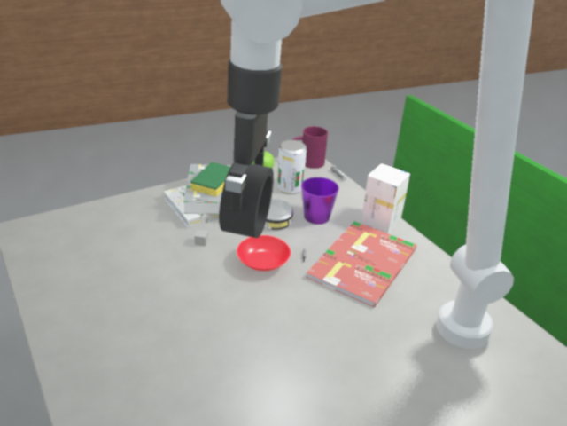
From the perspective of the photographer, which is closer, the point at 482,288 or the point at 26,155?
the point at 482,288

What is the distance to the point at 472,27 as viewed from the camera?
440.7cm

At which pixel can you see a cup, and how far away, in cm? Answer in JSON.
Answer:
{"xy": [318, 205], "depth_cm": 127.5}

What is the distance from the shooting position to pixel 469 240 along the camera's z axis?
0.93 m

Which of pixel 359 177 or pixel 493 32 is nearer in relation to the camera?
pixel 493 32

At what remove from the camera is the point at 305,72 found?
4043 millimetres

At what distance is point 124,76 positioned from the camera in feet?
11.66

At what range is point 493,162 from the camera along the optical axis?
810 mm

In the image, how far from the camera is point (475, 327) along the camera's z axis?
1.01 meters

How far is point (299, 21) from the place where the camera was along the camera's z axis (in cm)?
381.7

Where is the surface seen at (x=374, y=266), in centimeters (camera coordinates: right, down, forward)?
(18.9, 11.2, 117.7)

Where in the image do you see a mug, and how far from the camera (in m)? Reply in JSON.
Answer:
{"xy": [314, 145], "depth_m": 1.494}

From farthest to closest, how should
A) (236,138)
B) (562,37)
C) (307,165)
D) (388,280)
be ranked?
(562,37) → (307,165) → (388,280) → (236,138)

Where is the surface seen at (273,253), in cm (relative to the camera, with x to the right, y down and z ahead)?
(-2.2, 8.6, 121.0)

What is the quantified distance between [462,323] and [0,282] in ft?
6.70

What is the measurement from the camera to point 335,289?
1130 millimetres

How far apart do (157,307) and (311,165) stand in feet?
2.09

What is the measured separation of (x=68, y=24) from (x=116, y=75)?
1.330 feet

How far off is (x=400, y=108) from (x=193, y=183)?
10.196ft
